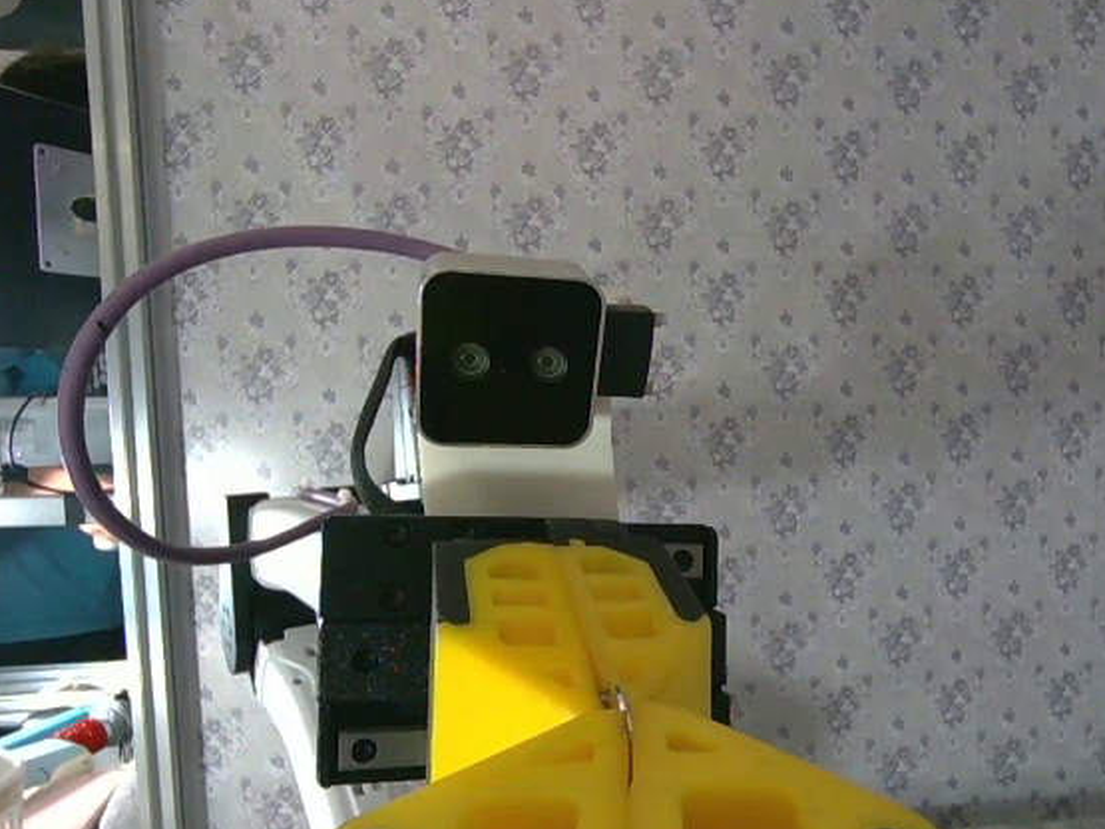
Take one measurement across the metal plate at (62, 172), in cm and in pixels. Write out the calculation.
Physical size ≈ 11.4 cm
Edges: (63, 151), (69, 274)
Size in the image = √((69 - 63)² + (274 - 151)²) = 123 px
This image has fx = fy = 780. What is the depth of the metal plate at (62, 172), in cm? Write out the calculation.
Distance from the camera = focal length · physical size / size in the image = 780 · 11.4 / 123 = 72.3 cm
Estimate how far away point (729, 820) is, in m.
0.072
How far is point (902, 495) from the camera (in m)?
0.736
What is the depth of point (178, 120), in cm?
64.5
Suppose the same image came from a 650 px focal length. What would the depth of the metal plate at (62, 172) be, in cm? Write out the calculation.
Distance from the camera = focal length · physical size / size in the image = 650 · 11.4 / 123 = 60.2 cm
